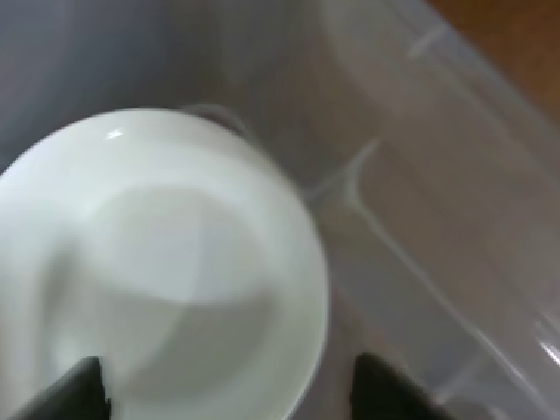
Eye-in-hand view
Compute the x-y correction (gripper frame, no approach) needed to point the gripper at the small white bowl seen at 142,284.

left 3.8 cm, then down 4.2 cm

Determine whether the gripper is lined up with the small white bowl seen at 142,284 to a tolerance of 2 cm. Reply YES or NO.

NO

